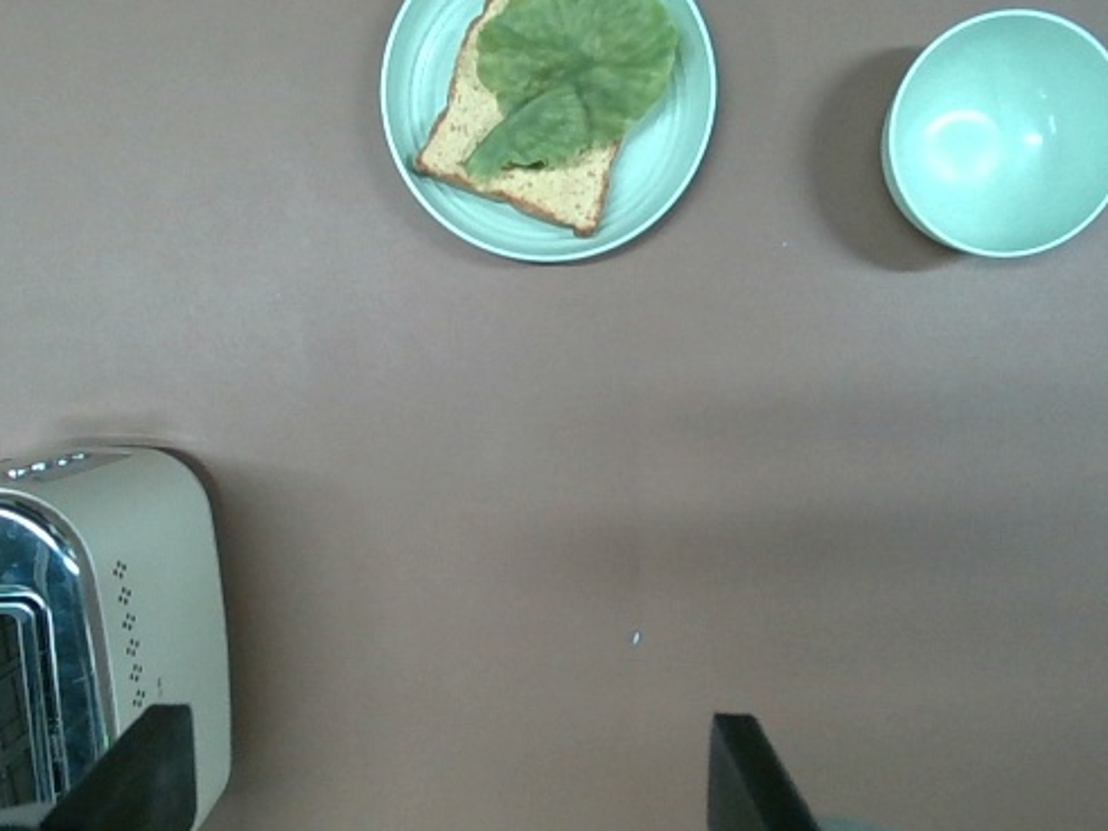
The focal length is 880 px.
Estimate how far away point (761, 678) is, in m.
0.573
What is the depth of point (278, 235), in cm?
55.0
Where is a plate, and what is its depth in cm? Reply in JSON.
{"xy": [664, 150], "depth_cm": 52.9}
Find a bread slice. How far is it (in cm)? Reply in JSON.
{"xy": [563, 195], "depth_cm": 52.0}
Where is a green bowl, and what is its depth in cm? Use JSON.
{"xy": [1009, 120], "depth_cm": 52.1}
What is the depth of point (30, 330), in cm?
55.9
